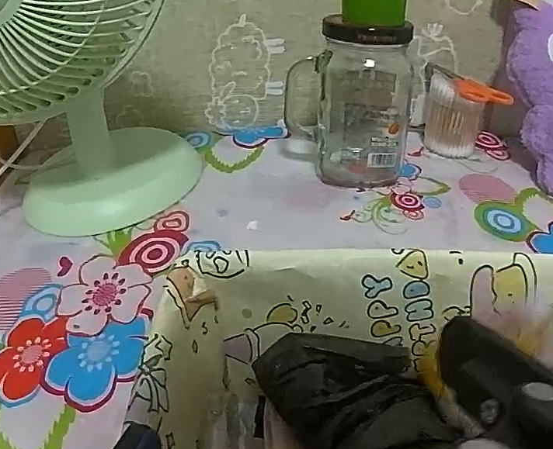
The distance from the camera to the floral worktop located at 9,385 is 0.24 m.
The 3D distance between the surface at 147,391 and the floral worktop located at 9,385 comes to 0.18 m.
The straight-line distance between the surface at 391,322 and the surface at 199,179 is 0.28 m.
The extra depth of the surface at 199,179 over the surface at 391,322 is 0.24 m.
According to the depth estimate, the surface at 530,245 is 0.34 m from the camera.
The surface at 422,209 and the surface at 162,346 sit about 0.28 m from each other.
